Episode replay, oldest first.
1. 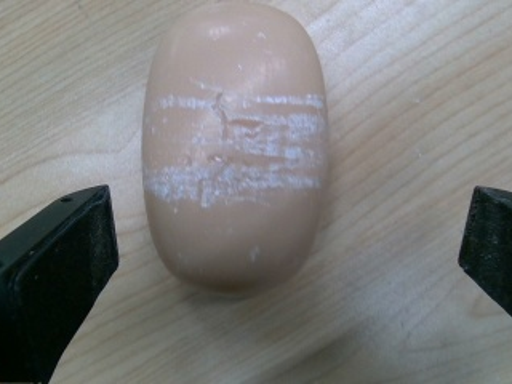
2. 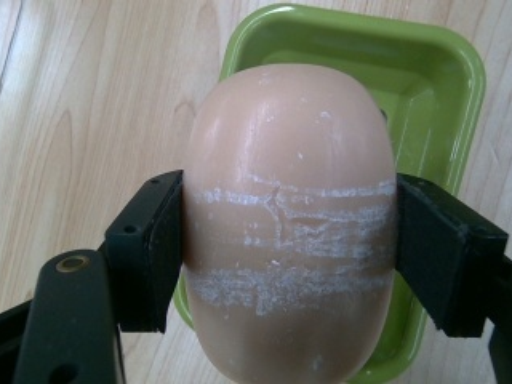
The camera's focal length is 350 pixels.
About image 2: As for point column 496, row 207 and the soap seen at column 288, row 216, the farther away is point column 496, row 207.
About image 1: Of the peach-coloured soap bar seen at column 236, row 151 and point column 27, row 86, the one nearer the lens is the peach-coloured soap bar seen at column 236, row 151.
